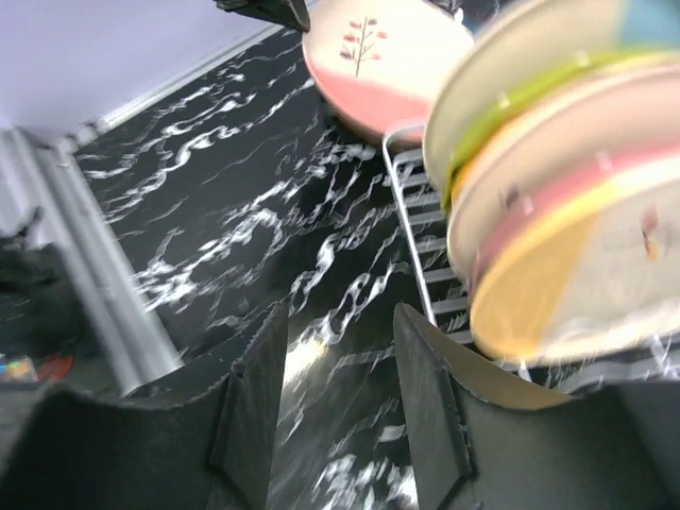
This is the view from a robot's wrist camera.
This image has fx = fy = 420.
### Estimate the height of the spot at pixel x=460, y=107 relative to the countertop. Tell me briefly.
It's 14.2 centimetres up.

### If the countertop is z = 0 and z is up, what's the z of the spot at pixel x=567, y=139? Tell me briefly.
It's 17.6 centimetres up.

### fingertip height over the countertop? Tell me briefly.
The tips are 23.7 centimetres up.

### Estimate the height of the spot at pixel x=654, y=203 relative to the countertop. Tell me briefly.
Its height is 17.8 centimetres.

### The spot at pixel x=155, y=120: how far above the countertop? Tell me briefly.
It's 0.0 centimetres up.

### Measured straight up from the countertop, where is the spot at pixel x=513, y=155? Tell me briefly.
It's 16.8 centimetres up.

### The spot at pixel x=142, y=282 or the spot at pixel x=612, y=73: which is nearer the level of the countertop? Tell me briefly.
It's the spot at pixel x=142, y=282.

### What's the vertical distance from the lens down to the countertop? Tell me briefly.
The camera is at 38.0 centimetres.

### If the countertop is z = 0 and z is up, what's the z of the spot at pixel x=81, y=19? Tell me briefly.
It's 7.4 centimetres up.

